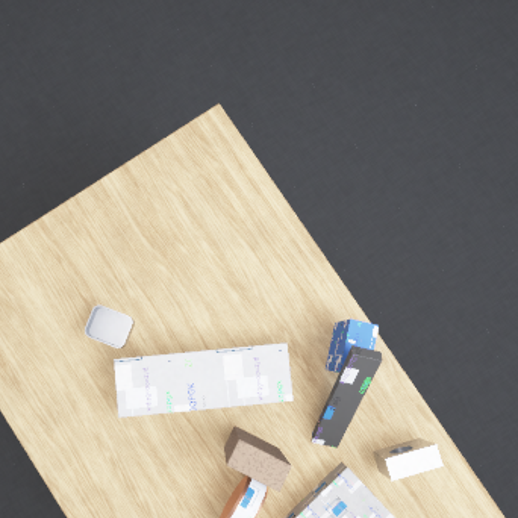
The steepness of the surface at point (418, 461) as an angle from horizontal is 0°.
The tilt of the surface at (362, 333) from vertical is 90°.
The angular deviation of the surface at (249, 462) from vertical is 90°.
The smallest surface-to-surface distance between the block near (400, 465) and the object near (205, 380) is 15.5 centimetres.
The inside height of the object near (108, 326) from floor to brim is 2.8 centimetres.
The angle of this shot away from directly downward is 10°.
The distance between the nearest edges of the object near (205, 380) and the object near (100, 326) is 1.6 centimetres.
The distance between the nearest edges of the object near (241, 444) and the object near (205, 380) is 3.5 centimetres.
